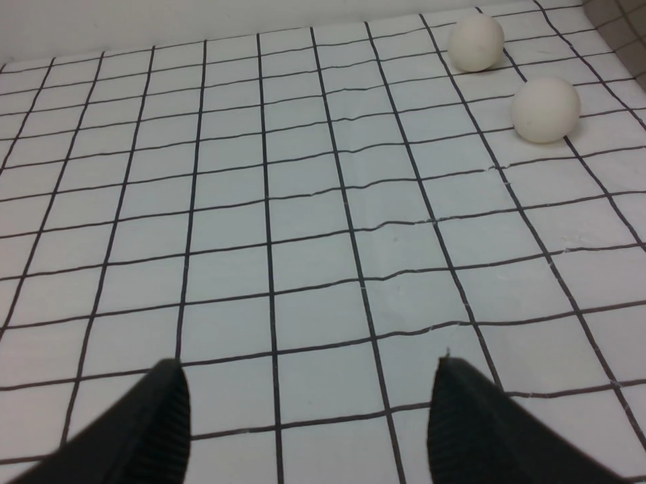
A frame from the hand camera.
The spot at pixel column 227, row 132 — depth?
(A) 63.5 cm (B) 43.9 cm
(B) 43.9 cm

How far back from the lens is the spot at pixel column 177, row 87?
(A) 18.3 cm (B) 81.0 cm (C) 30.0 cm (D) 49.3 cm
(D) 49.3 cm

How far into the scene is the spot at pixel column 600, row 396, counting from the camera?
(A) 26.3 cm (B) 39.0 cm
(A) 26.3 cm

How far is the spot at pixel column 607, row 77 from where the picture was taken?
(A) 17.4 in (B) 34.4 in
(A) 17.4 in

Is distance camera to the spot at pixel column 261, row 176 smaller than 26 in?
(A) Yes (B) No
(A) Yes

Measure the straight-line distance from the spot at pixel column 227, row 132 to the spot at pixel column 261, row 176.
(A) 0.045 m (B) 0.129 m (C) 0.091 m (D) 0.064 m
(D) 0.064 m

